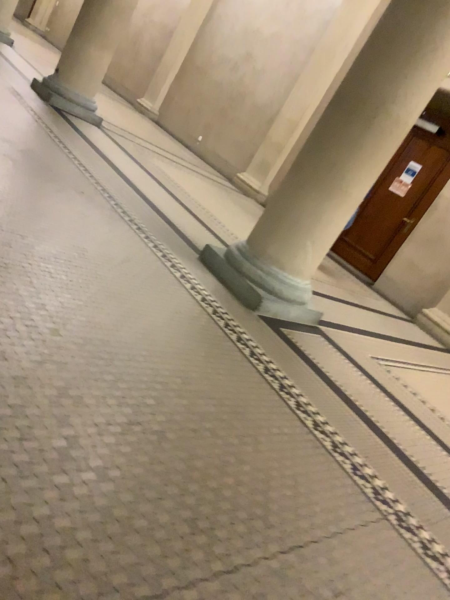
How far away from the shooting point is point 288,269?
339 centimetres

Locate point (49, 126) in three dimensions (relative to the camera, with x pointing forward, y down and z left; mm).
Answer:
(4559, -1526, 1600)

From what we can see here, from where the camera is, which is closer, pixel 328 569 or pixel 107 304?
pixel 328 569

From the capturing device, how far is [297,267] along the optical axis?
3.39 metres

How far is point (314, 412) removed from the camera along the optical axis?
7.62 feet

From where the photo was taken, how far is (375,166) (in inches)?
123

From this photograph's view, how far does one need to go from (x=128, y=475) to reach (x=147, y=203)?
9.65 feet

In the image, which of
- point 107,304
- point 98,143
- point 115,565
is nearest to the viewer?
point 115,565

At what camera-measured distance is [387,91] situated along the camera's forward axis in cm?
297

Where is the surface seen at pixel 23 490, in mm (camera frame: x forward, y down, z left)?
(1139, 448, 459)

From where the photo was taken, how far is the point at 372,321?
15.3 feet

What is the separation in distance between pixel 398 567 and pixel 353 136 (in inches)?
92.5

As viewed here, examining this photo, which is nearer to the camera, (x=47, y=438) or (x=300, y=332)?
(x=47, y=438)

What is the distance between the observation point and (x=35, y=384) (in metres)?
1.46

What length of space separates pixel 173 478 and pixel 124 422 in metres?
0.23

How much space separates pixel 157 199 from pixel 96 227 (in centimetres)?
141

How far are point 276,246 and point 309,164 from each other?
0.57m

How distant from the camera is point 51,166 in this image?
11.5ft

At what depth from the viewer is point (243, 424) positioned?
1.89 metres

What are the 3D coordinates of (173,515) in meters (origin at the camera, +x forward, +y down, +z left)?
(1.30, 0.58, 0.13)

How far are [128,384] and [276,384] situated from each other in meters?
0.88

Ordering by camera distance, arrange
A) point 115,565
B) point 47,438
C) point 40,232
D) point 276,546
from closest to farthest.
point 115,565, point 47,438, point 276,546, point 40,232

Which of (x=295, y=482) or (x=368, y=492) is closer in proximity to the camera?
(x=295, y=482)
